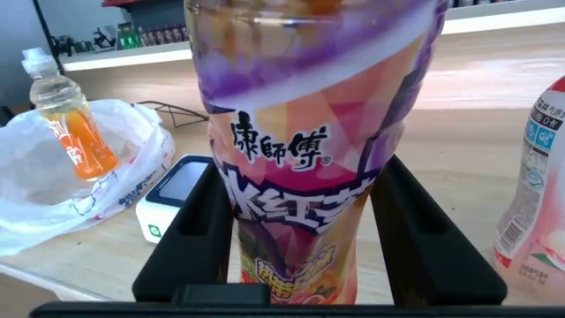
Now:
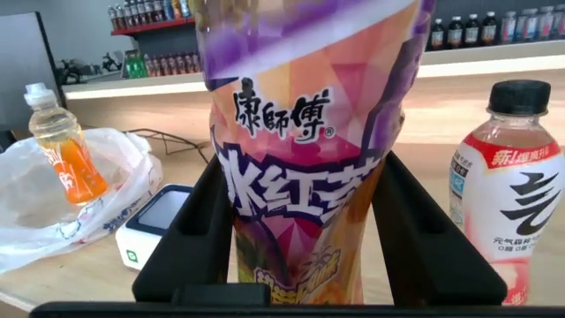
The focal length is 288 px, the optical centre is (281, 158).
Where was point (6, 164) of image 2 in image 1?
[8, 139]
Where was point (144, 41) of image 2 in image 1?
[137, 13]
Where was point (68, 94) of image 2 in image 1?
[65, 65]
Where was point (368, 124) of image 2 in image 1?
on the gripper
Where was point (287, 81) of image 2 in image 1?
moved
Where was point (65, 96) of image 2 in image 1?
[63, 67]
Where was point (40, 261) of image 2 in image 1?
[56, 239]
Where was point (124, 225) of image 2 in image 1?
[144, 199]
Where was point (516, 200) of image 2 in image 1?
out of view
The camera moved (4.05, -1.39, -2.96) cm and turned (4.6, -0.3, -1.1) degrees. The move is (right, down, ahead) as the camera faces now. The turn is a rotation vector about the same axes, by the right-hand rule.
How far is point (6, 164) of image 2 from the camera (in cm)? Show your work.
In image 1: (8, 139)
Lens distortion: small
With the camera's turn undone = (8, 139) rotated by (-4.6, 0.3, 1.1) degrees = (12, 157)
Disparity in y = 157 - 164 = -7 px, too small to triangulate
Depth ≈ 54.4 cm
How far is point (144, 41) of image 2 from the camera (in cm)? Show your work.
In image 1: (137, 13)
Lens distortion: small
With the camera's turn undone = (137, 13) rotated by (-4.6, 0.3, 1.1) degrees = (147, 39)
Disparity in x = 147 - 144 = 3 px, too small to triangulate
Depth ≈ 233.5 cm
